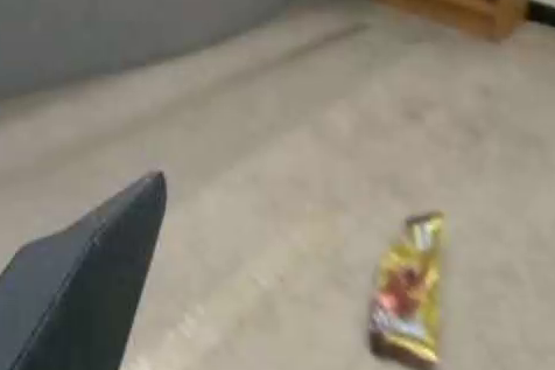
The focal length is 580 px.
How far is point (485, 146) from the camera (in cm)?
102.5
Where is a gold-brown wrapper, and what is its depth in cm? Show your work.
Position in the image: (407, 284)
Opposite edges: (374, 290), (438, 292)
Size in pixels = √((438 − 374)² + (292 − 290)²) = 64 px
True size ≈ 7.4 cm
Depth = focal length × true size / size in pixels = 580 × 7.4 / 64 = 67.1 cm
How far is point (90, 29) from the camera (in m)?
0.979
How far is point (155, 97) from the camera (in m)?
0.985
